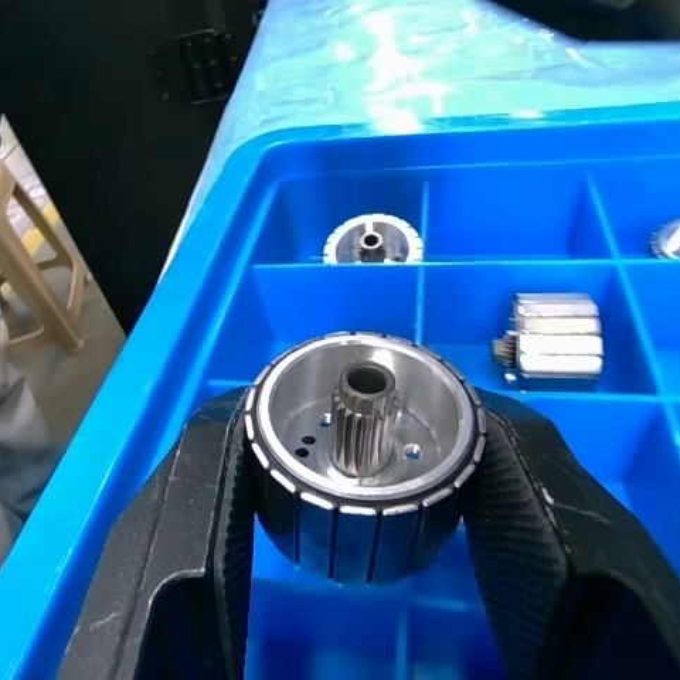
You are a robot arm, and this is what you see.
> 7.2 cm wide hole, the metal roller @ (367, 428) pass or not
Yes.
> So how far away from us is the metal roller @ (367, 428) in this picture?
Roughly 7.6 cm.
